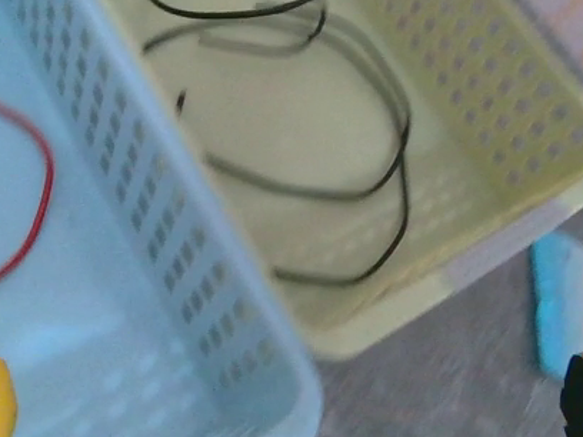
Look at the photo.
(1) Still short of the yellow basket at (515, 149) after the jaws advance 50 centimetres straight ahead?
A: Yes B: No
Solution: B
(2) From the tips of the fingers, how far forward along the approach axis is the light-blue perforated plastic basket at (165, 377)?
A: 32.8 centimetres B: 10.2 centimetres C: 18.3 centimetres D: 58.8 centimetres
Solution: B
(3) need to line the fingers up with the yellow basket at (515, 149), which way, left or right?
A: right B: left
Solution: A
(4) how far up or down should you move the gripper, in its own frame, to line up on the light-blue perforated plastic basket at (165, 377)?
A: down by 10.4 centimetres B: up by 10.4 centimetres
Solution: A
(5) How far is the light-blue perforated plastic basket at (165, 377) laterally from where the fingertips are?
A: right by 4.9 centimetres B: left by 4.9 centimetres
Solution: B
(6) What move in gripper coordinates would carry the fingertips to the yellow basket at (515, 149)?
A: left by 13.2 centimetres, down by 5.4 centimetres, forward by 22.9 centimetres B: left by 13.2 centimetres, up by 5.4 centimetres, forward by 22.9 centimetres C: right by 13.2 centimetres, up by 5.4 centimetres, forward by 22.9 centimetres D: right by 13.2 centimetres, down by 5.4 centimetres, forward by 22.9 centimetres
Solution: D
